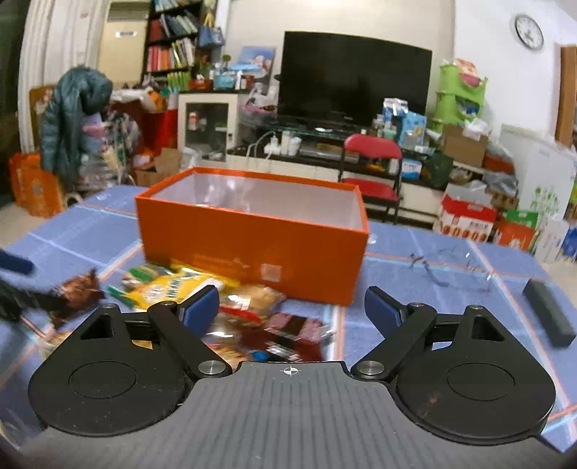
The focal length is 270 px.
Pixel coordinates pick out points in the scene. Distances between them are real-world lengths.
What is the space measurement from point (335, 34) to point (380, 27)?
0.51 meters

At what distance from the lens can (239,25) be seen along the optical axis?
1.80 meters

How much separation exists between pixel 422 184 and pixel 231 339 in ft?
4.86

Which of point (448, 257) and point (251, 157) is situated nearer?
point (448, 257)

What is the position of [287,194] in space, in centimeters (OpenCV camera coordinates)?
(-1.2, -5.3, 43.7)

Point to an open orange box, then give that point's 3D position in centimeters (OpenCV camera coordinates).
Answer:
[252, 245], at (-4.6, 2.0, 29.2)

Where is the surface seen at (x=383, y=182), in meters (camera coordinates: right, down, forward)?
(0.509, -0.257, 1.469)

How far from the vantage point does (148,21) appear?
1.60 metres

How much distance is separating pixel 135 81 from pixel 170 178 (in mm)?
2252

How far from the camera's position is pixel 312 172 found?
1.54 metres

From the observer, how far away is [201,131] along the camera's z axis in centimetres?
177.4

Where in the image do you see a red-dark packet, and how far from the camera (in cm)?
[288,328], 21.8 cm

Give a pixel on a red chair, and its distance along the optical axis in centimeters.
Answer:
[374,189], 126.6 centimeters

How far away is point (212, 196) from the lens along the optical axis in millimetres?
457

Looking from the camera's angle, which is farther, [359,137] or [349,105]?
[349,105]

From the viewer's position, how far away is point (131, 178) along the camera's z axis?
144.8 cm

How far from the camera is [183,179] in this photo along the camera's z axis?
0.42 m

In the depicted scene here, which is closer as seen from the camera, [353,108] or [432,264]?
[432,264]

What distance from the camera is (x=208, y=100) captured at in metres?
1.61

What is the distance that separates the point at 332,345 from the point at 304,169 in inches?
53.76
